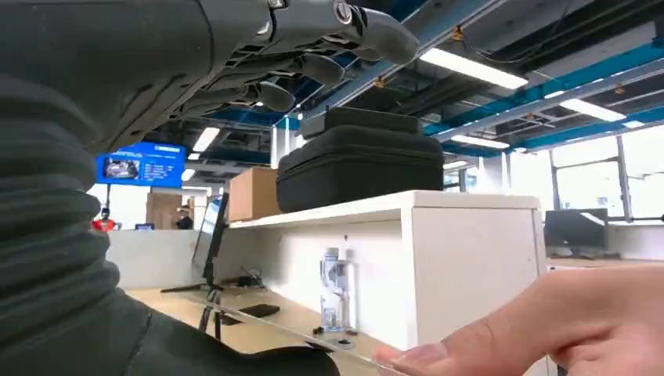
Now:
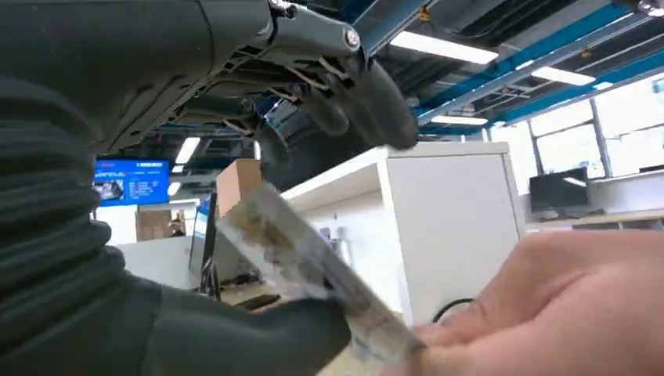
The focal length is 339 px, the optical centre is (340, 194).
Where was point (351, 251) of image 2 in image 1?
[358, 275]
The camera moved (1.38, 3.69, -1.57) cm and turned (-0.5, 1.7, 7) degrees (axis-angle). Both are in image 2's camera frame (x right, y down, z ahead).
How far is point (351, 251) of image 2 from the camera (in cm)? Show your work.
Match in image 1: (358, 275)
Lens distortion: small
Without the rotation = (358, 275) rotated by (0.5, -1.7, -7) degrees = (357, 270)
Shift in y = 270 - 251 = 19 px
Pixels from centre = 270 - 194 = 76 px
Depth = (focal length · move down - pixels from centre · move ahead) / shift = (339 · 3.69 - 76 · (-1.57)) / 19 = (1250.91 - (-119.32)) / 19 = 1370.23 / 19 = 72.1 cm
